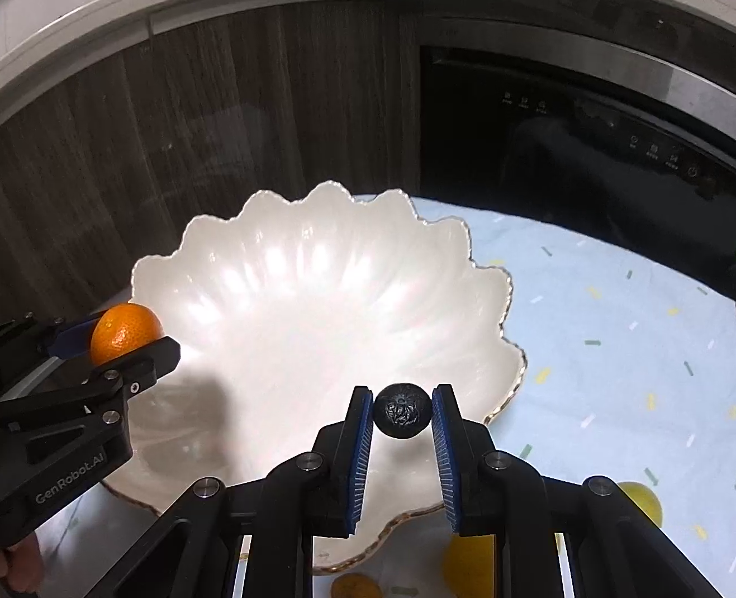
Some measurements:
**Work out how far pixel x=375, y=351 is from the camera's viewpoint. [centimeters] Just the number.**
24.3

